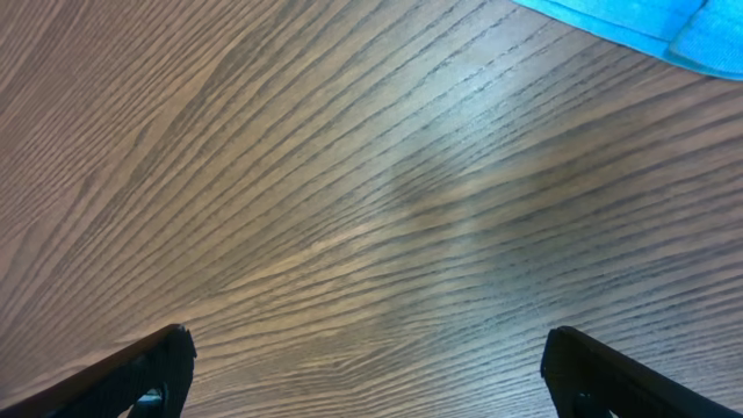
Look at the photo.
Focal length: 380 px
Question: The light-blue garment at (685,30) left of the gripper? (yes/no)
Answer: No

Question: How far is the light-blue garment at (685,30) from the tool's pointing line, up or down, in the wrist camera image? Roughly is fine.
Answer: Just 73 millimetres up.

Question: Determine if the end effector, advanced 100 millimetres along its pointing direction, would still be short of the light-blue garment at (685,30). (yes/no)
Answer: No

